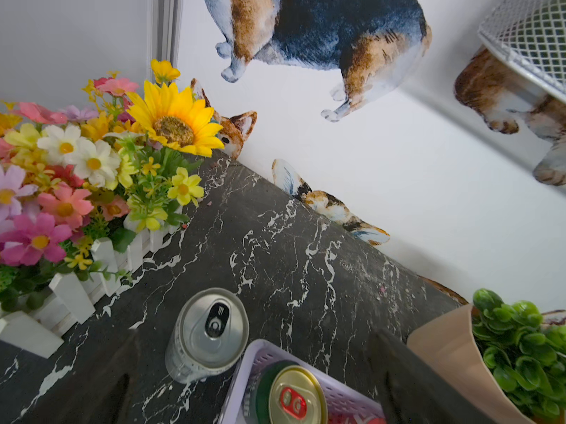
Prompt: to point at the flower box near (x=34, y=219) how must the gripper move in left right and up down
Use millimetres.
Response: 135 millimeters left; 17 millimeters up.

